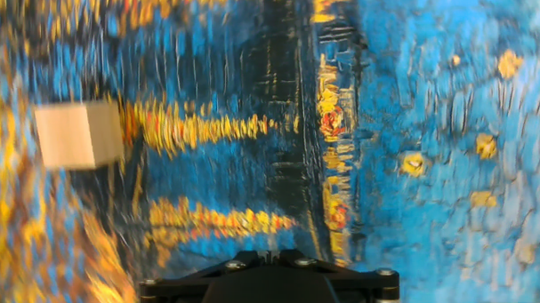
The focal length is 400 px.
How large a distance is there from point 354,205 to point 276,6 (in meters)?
0.223

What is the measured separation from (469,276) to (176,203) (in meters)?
0.330

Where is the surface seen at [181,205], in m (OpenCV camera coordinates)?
(-0.103, 0.063, 0.466)

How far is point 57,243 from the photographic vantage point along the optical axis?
0.506m

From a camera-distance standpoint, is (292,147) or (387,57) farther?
(292,147)

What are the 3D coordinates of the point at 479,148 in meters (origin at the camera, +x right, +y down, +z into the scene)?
(0.208, -0.003, 0.400)

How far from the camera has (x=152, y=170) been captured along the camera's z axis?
46.4 cm

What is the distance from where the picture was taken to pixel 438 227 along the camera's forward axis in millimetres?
422

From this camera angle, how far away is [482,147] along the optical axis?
1.311ft

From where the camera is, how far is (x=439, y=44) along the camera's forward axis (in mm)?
389

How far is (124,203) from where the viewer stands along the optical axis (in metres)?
0.477

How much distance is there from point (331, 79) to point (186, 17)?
0.542 ft

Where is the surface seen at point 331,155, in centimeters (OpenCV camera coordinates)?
(6.5, 0.5, 42.7)

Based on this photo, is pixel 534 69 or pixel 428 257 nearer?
pixel 534 69

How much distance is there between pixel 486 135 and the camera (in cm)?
39.7

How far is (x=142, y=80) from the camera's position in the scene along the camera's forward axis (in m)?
0.446

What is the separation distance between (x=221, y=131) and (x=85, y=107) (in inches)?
5.38

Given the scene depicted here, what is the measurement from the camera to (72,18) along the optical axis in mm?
447

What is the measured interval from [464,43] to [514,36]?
0.145 feet

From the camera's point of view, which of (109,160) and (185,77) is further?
(109,160)

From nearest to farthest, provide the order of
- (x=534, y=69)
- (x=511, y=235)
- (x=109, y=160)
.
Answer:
(x=534, y=69), (x=511, y=235), (x=109, y=160)

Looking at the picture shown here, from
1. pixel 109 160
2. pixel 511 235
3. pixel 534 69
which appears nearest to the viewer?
pixel 534 69

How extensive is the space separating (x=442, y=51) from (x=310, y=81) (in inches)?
5.10
